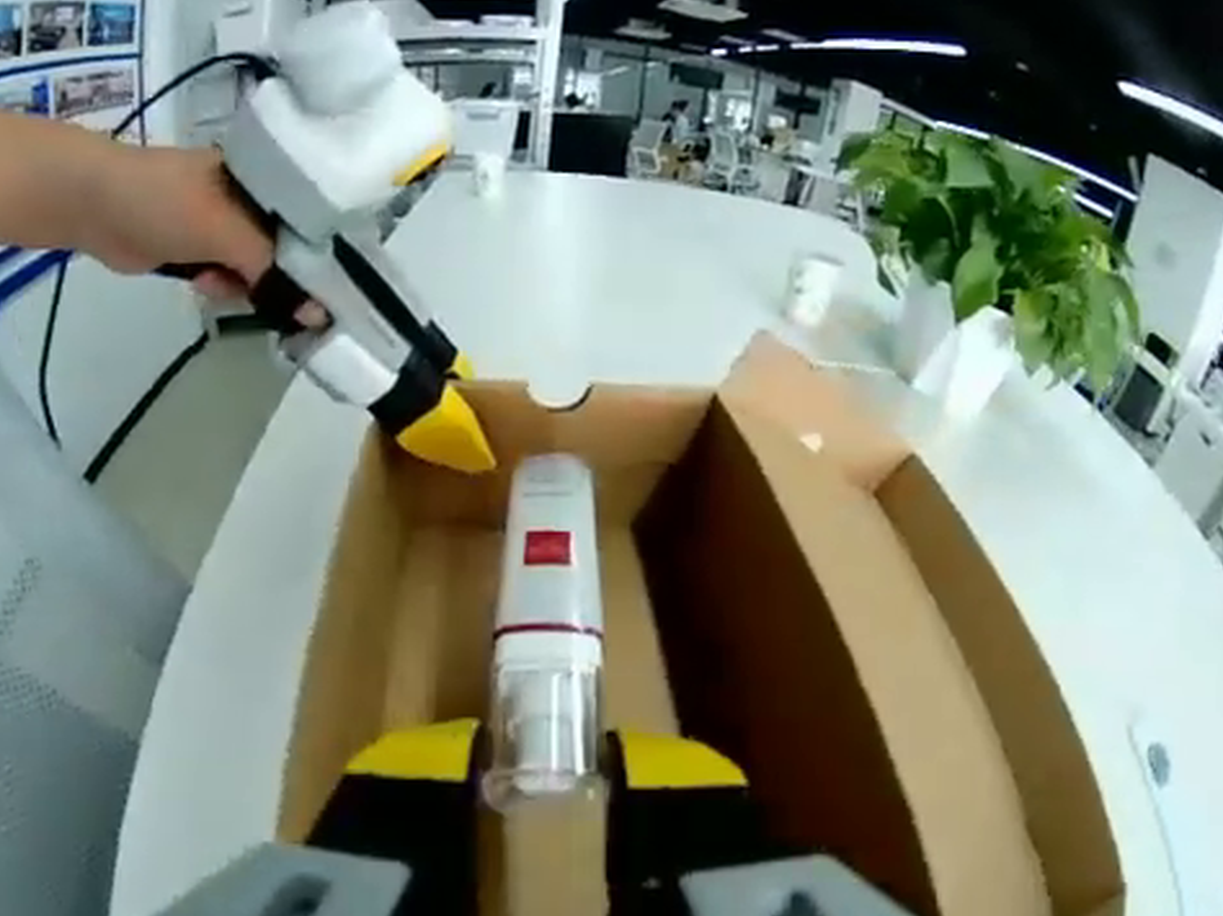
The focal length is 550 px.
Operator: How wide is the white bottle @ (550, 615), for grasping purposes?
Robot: 2.8 cm
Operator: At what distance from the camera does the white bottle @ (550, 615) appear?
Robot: 13.4 cm
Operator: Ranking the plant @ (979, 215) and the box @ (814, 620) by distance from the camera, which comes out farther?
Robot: The plant
